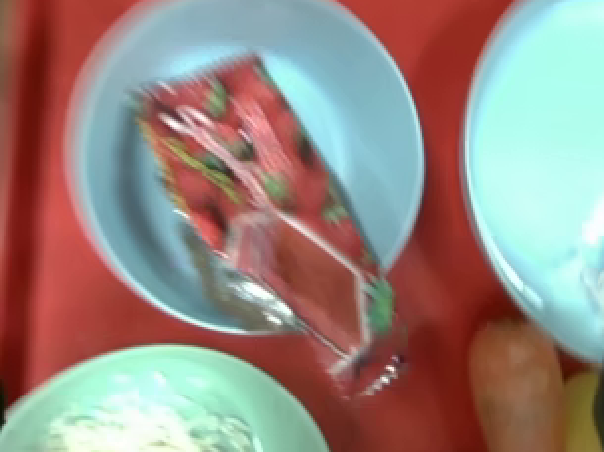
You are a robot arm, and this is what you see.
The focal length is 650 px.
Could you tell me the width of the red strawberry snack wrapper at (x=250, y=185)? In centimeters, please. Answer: About 4.9cm
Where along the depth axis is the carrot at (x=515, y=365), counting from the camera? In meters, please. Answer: About 0.249m
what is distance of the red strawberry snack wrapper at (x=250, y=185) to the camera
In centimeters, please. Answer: About 23.6cm
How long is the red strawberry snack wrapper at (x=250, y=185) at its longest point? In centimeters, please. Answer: About 13.5cm
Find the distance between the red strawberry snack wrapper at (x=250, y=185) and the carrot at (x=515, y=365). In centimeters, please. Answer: About 12.5cm
